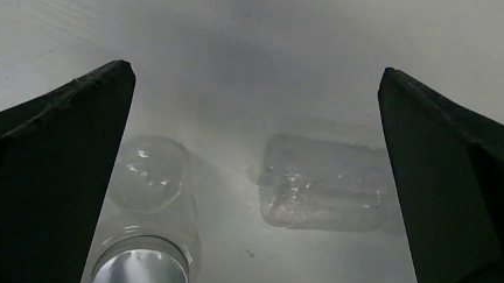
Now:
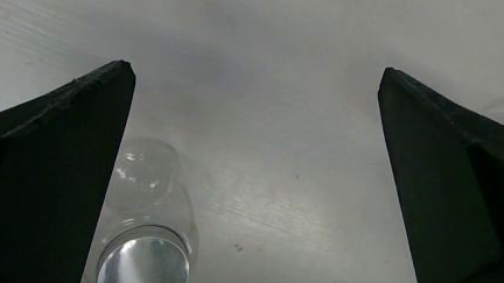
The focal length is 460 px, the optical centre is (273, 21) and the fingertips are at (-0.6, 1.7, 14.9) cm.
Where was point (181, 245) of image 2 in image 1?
[179, 257]
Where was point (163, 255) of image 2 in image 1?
[159, 268]
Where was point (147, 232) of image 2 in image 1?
[144, 243]
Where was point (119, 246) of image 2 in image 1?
[115, 255]
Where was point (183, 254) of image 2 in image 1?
[181, 267]
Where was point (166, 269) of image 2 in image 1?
out of view
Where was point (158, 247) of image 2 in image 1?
[153, 260]
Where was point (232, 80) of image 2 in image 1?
[251, 79]
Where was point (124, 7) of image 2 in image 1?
out of view
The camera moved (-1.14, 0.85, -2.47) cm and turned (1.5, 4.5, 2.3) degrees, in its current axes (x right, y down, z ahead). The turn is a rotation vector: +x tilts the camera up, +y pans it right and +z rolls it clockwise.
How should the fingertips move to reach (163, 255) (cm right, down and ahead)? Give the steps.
Match in image 1: (159, 268)
Lens distortion: small
With the camera's turn undone = (159, 268) rotated by (-1.5, -4.5, -2.3) degrees = (129, 295)
Shift in y = 295 − 255 = 40 px
Pixels from centre = 295 − 21 = 274 px
Depth = (focal length × move down − pixels from centre × move ahead) ÷ shift = (460 × 0.85 − 274 × (-2.47)) ÷ 40 = (391 − (-676.78)) ÷ 40 = 1067.78 ÷ 40 = 26.7 cm
Right of the camera ≈ -6.4 cm
Down from the camera ≈ 13.7 cm
Offset = (right, down, depth) − fingertips = (-6.4, 13.7, 26.7) − (-0.6, 1.7, 14.9) = (-5.8, 12.0, 11.8) cm
Would closing now pinch that exact spot? no
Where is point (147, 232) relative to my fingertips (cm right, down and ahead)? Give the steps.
Match in image 1: (144, 243)
Lens distortion: small
With the camera's turn undone = (144, 243) rotated by (-1.5, -4.5, -2.3) degrees = (112, 270)
Shift in y = 270 − 232 = 38 px
Pixels from centre = 270 − 21 = 249 px
Depth = (focal length × move down − pixels from centre × move ahead) ÷ shift = (460 × 0.85 − 249 × (-2.47)) ÷ 38 = (391 − (-615.03)) ÷ 38 = 1006.03 ÷ 38 = 26.5 cm
Right of the camera = (x − centre x) × depth ÷ focal length = (147 − 273) × 26.5 ÷ 460 = -7.3 cm
Down from the camera = (y − centre y) × depth ÷ focal length = (232 − 21) × 26.5 ÷ 460 = 12.2 cm
Offset = (right, down, depth) − fingertips = (-7.3, 12.2, 26.5) − (-0.6, 1.7, 14.9) = (-6.7, 10.5, 11.6) cm
Would closing now pinch that exact spot? no
